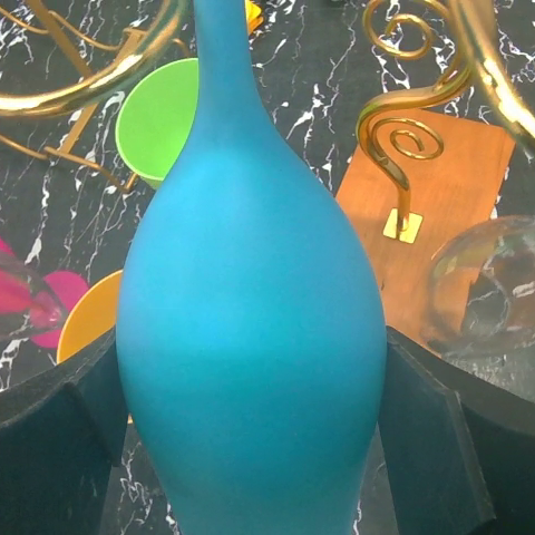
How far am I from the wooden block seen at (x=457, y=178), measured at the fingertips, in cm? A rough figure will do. 30 centimetres
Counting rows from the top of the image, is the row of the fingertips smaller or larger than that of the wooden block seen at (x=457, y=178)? larger
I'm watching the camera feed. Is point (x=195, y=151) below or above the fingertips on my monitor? above
